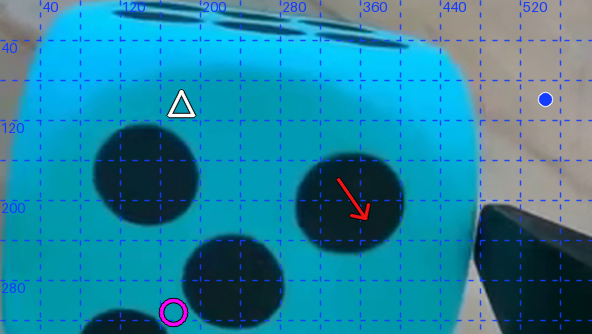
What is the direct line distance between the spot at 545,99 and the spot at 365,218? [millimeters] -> 101
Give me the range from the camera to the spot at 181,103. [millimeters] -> 101
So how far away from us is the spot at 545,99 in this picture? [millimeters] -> 190
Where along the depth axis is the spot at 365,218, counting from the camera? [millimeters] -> 110
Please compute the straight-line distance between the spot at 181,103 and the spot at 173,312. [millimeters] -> 35
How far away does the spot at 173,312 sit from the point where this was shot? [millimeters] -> 110
